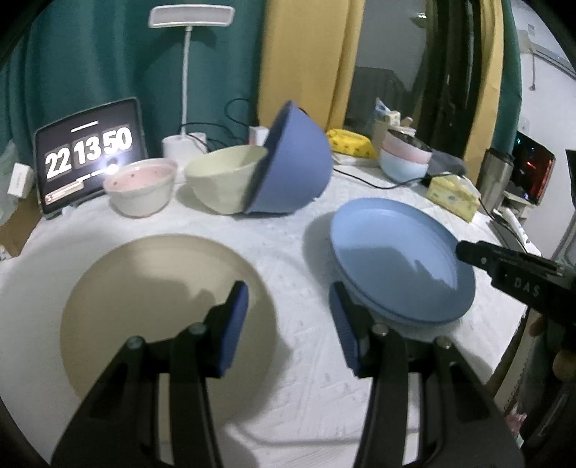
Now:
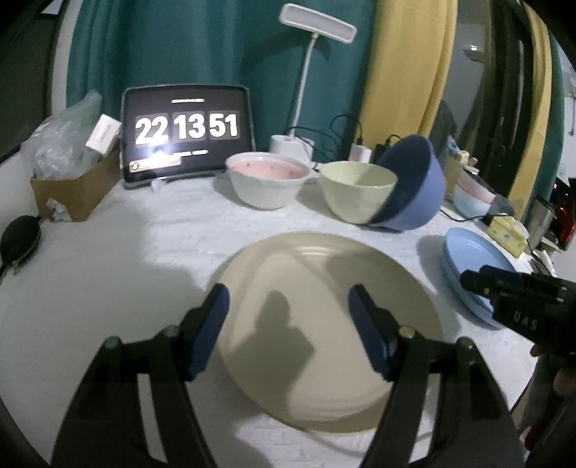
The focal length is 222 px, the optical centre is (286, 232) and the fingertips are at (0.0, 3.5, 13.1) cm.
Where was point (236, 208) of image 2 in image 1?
[119, 221]
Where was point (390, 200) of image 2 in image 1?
[256, 181]
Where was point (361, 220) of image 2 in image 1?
[232, 209]
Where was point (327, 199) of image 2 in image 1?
[196, 194]
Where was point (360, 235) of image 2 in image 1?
[230, 227]
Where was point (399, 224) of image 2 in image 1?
[273, 206]
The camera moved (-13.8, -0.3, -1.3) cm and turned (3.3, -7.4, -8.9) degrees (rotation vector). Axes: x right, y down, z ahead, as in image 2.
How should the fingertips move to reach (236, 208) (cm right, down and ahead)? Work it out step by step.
Match in image 1: (119, 221)
Lens distortion: too large to triangulate
Estimated depth ≈ 30.0 cm
Right of the camera ≈ -6.9 cm
Down from the camera ≈ -3.3 cm
From the fingertips = (right, down, depth) - fingertips = (-6.9, -3.3, 30.0) - (0.0, 3.5, 13.1) = (-6.9, -6.8, 16.9) cm
Would the fingertips close on that exact spot? no
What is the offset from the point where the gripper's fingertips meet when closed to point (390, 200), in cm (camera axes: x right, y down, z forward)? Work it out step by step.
Match in image 1: (256, 181)
Lens distortion: too large to triangulate
Estimated depth ≈ 30.5 cm
Right of the camera ≈ 15.7 cm
Down from the camera ≈ -4.8 cm
From the fingertips = (right, down, depth) - fingertips = (15.7, -4.8, 30.5) - (0.0, 3.5, 13.1) = (15.7, -8.3, 17.4) cm
Would the fingertips close on that exact spot? no
